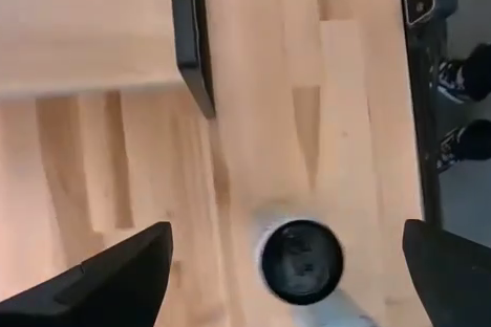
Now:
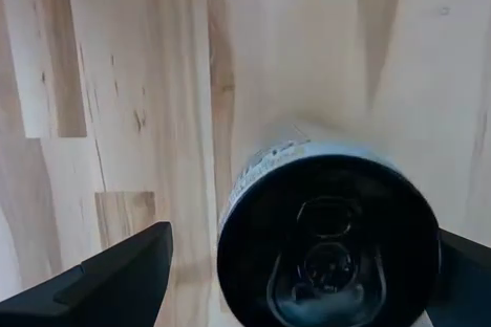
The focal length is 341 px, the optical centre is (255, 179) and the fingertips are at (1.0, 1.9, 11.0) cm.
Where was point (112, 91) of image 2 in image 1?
[152, 198]
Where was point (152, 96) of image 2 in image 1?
[178, 200]
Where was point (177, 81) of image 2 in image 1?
[193, 189]
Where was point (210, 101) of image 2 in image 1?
[215, 200]
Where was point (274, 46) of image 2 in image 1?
[252, 164]
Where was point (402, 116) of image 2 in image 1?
[333, 194]
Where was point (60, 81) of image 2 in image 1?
[117, 194]
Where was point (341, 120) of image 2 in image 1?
[297, 200]
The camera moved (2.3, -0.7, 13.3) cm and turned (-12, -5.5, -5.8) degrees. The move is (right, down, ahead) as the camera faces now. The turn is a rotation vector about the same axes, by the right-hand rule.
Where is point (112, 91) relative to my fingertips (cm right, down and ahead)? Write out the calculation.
Same point in image 1: (152, 198)
Lens distortion: small
With the camera's turn undone = (152, 198) rotated by (12, 5.5, 5.8) degrees = (188, 118)
Shift in x = 188 - 112 = 76 px
Pixels from centre = 188 - 255 = -67 px
Depth = (focal length * move right - pixels from centre * move ahead) / shift = (341 * 2.3 - (-67) * 13.3) / 76 = (784.3 - (-891.1)) / 76 = 1675.4 / 76 = 22.0 cm
Right of the camera = (x - centre x) * depth / focal length = (112 - 255) * 22.0 / 341 = -9.2 cm
Down from the camera = (y - centre y) * depth / focal length = (91 - 179) * 22.0 / 341 = -5.7 cm
Offset = (right, down, depth) - fingertips = (-9.2, -5.7, 22.0) - (1.0, 1.9, 11.0) = (-10.2, -7.6, 11.0) cm
Between the fingers? no
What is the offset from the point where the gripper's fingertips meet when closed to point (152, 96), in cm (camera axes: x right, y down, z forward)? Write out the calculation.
Same point in image 1: (178, 200)
Lens distortion: small
With the camera's turn undone = (178, 200) rotated by (12, 5.5, 5.8) degrees = (213, 122)
Shift in x = 213 - 152 = 61 px
Pixels from centre = 213 - 255 = -42 px
Depth = (focal length * move right - pixels from centre * move ahead) / shift = (341 * 2.3 - (-42) * 13.3) / 61 = (784.3 - (-558.6)) / 61 = 1342.9 / 61 = 22.0 cm
Right of the camera = (x - centre x) * depth / focal length = (152 - 255) * 22.0 / 341 = -6.6 cm
Down from the camera = (y - centre y) * depth / focal length = (96 - 179) * 22.0 / 341 = -5.4 cm
Offset = (right, down, depth) - fingertips = (-6.6, -5.4, 22.0) - (1.0, 1.9, 11.0) = (-7.6, -7.3, 11.0) cm
Between the fingers? no
